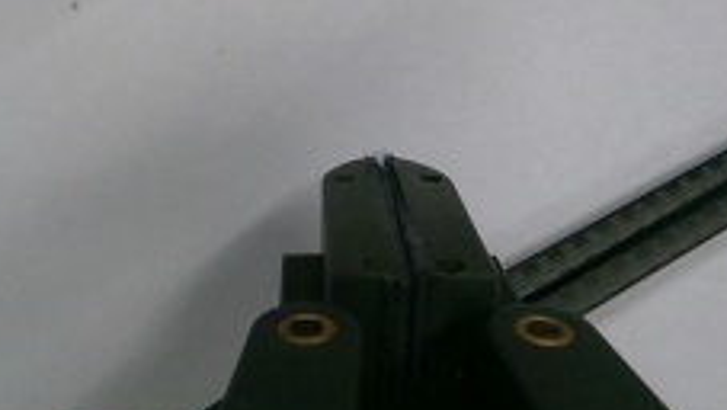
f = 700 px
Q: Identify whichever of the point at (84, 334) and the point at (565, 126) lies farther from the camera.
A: the point at (565, 126)
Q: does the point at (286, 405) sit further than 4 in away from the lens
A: nope
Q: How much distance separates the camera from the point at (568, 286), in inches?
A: 4.0 in
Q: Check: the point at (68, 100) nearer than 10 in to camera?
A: yep
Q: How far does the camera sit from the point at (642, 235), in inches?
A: 4.8 in
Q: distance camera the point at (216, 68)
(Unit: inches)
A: 5.1 in
